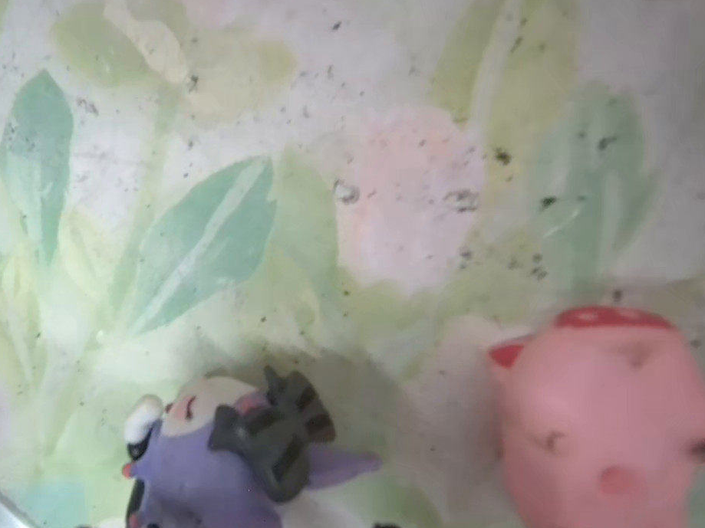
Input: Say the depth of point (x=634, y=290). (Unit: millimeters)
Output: 125
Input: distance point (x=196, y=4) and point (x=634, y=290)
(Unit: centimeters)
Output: 11.7
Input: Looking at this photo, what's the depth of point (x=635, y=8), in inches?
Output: 4.8
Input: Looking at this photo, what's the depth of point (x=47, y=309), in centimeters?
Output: 12.8
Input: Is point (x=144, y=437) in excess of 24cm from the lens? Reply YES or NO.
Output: NO
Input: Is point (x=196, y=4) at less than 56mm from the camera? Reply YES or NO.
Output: NO
